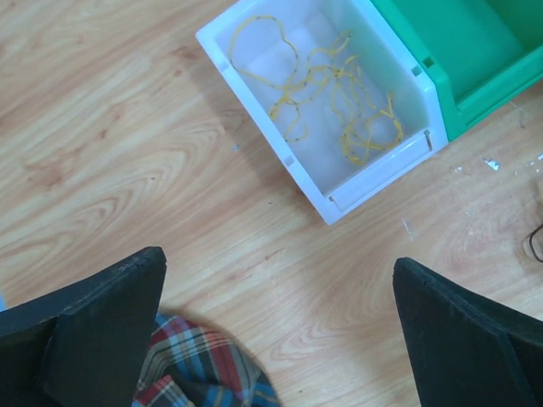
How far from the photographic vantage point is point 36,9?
0.417 m

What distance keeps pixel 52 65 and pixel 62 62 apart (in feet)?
0.038

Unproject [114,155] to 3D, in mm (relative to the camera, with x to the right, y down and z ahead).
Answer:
(-155, -48, 398)

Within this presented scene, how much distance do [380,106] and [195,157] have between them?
0.589 ft

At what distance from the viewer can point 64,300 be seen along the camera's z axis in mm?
93

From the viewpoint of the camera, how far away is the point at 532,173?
34.2 centimetres

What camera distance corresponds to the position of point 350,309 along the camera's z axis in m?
0.360

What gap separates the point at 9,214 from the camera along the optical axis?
41.2cm

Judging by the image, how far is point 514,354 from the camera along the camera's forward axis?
2.76 inches

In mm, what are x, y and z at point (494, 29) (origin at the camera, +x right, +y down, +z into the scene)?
(198, -154, 350)

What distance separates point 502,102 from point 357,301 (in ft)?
0.676

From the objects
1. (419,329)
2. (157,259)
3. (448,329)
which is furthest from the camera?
(157,259)

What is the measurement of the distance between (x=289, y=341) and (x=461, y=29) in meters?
0.323

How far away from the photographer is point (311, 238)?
36.7 cm

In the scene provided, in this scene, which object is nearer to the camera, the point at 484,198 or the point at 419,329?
the point at 419,329

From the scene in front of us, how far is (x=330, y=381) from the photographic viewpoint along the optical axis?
0.359 meters

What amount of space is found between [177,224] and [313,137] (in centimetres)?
15.4

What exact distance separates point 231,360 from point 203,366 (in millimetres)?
25

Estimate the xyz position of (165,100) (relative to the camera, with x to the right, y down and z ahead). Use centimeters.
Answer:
(-10.3, -10.1, 39.3)

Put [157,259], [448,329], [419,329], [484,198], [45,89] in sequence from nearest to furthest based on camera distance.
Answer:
[448,329], [419,329], [157,259], [484,198], [45,89]

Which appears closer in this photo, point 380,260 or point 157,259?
point 157,259

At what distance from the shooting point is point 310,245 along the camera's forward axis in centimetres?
36.7
